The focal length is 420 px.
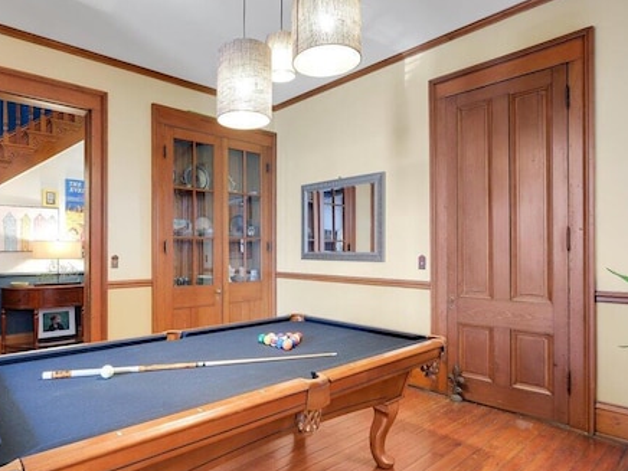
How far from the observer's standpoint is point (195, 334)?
228 cm

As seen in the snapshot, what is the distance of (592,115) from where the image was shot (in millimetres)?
2866

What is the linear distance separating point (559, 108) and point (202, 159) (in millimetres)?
2983

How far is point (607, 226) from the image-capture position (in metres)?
2.81

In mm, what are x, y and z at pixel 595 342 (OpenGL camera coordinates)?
(1692, -658, -2836)

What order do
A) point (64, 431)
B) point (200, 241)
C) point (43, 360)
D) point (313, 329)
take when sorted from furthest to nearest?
1. point (200, 241)
2. point (313, 329)
3. point (43, 360)
4. point (64, 431)

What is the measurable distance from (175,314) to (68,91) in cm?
216

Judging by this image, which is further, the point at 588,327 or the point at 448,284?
the point at 448,284

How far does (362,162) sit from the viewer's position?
4017mm

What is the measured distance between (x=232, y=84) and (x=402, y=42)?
2059 millimetres

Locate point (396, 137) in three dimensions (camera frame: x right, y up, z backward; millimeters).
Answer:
(683, 837, -3790)

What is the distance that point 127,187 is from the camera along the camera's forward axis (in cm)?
358

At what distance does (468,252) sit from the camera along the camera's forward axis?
132 inches

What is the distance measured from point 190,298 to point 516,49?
131 inches

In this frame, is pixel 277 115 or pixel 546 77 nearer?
pixel 546 77

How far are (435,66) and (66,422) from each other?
3.50 m

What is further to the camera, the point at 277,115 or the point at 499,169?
the point at 277,115

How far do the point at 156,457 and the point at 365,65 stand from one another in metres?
3.64

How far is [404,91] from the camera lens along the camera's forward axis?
3.74 meters

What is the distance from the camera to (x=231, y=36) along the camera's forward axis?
3284 millimetres

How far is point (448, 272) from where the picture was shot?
344 centimetres

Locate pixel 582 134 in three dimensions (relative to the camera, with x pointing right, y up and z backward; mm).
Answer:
(1625, 616, -2886)

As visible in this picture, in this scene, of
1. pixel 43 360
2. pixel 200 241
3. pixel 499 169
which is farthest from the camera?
pixel 200 241
